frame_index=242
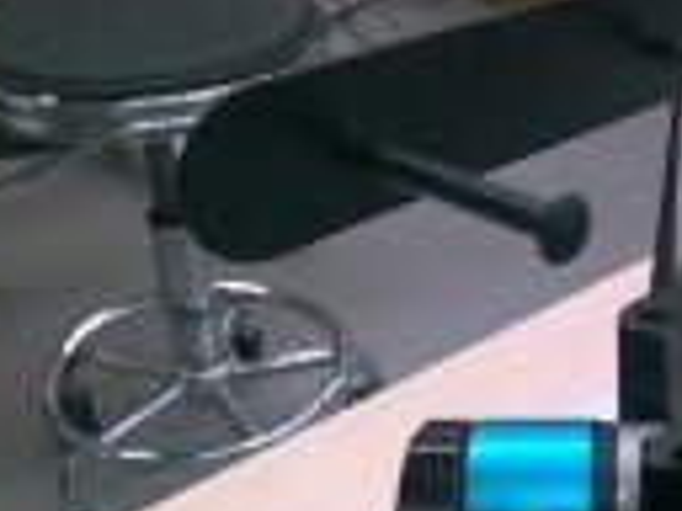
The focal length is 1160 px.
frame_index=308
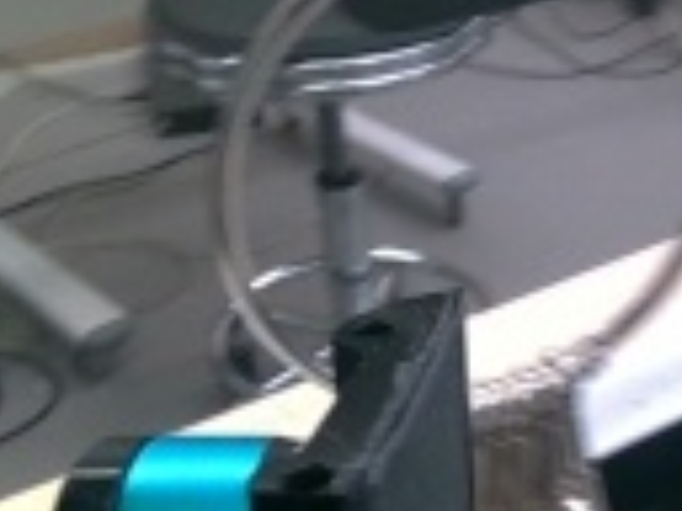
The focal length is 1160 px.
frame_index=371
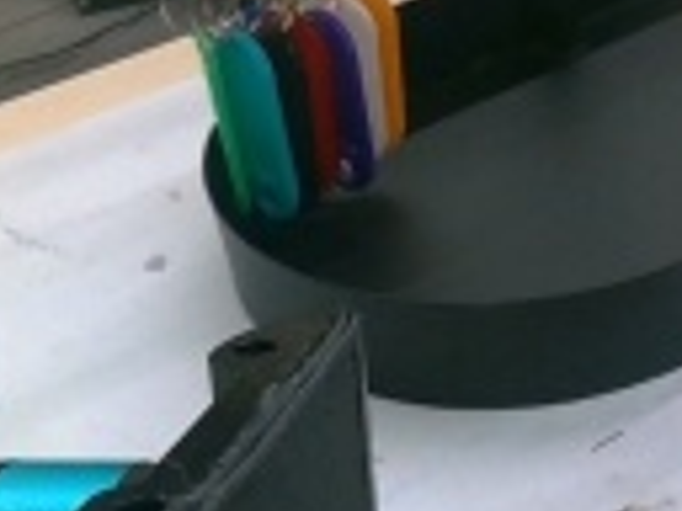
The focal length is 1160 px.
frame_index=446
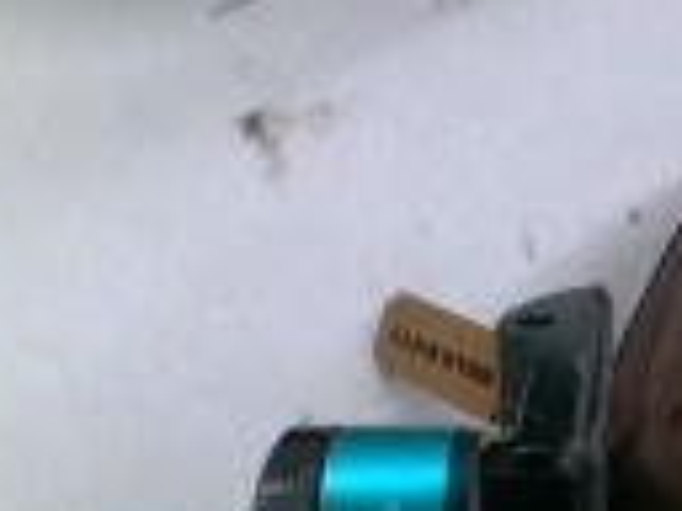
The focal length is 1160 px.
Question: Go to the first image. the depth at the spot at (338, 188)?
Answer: Approximately 0.6 ft.

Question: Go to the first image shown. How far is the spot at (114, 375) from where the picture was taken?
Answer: About 4.8 ft.

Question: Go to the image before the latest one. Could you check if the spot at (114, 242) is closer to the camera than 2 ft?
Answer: yes

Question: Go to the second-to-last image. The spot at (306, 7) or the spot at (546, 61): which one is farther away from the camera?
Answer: The spot at (546, 61) is the more distant one.

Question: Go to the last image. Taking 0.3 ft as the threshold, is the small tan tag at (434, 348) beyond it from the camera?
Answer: yes

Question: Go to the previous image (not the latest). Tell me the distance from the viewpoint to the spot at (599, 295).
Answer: The camera is 0.8 ft from the spot at (599, 295).

